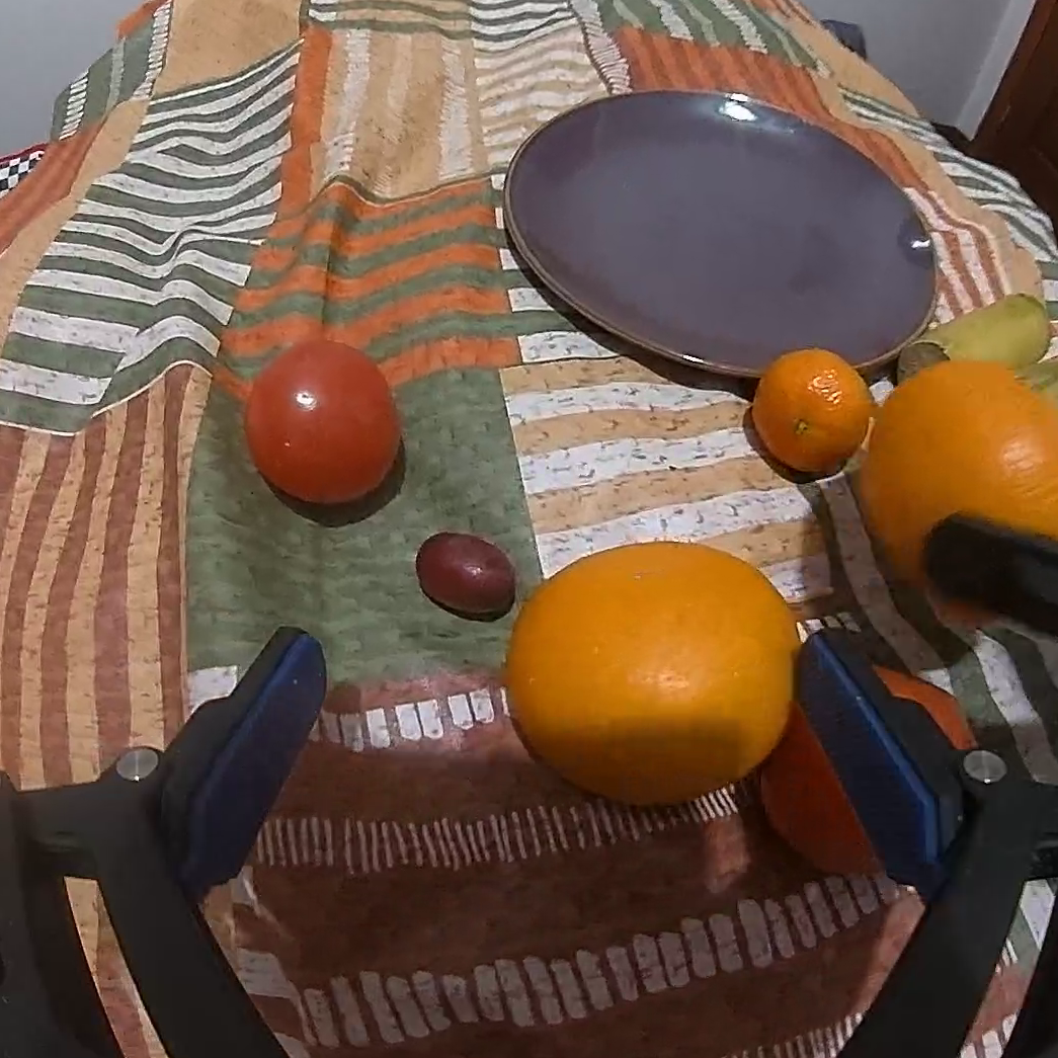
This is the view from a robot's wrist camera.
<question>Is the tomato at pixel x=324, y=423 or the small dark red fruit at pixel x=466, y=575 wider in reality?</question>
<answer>the tomato</answer>
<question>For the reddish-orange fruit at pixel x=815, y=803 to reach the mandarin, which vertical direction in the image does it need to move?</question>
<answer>up</answer>
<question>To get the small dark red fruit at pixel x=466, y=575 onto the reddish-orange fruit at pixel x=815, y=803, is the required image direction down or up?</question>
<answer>down</answer>
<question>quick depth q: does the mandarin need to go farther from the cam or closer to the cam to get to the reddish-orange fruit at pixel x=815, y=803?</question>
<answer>closer</answer>
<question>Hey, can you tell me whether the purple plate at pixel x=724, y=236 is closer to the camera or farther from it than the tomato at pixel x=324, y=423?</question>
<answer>farther</answer>
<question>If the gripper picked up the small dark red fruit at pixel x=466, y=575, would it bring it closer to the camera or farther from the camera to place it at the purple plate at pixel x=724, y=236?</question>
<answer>farther</answer>
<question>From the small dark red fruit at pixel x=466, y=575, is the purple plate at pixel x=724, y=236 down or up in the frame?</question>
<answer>up</answer>
